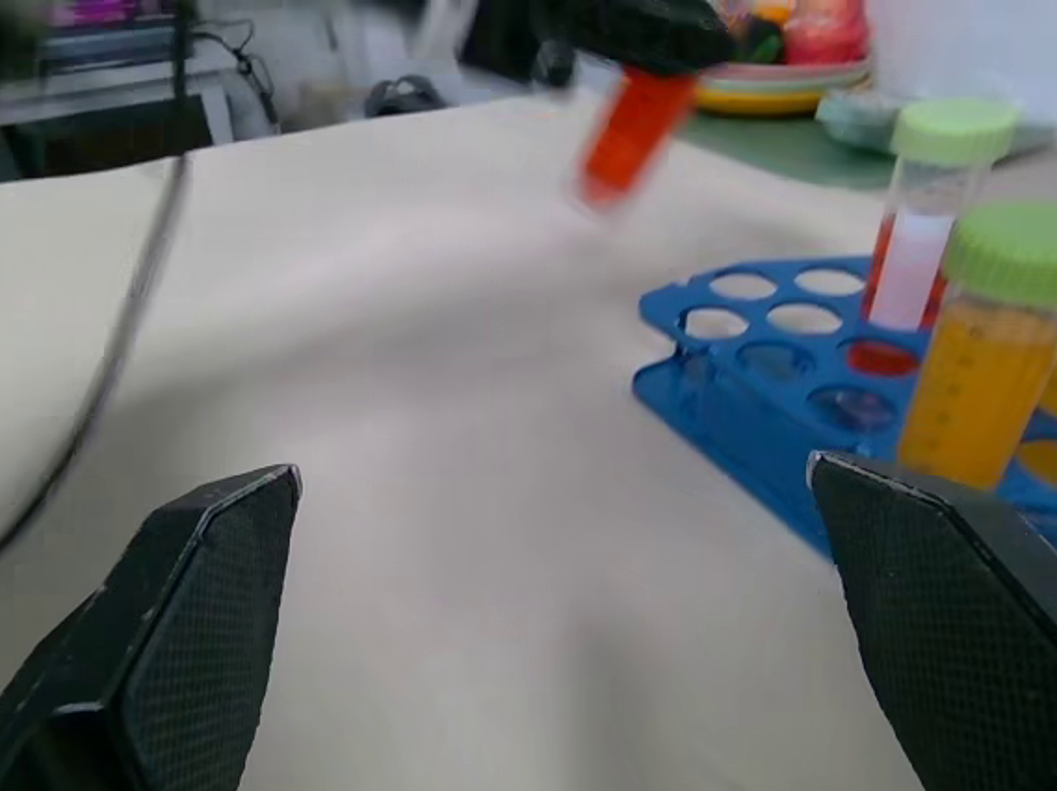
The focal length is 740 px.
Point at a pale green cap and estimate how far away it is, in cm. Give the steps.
Location: (939, 130)
Opposite edges: (894, 132), (1013, 132)
Apparent size = 1013 - 894 = 119 px
True size: about 3.8 cm
Distance = focal length * true size / apparent size = 740 * 3.8 / 119 = 23.6 cm
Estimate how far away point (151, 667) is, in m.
0.06
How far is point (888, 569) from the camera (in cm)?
8.1
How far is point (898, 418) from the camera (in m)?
0.24
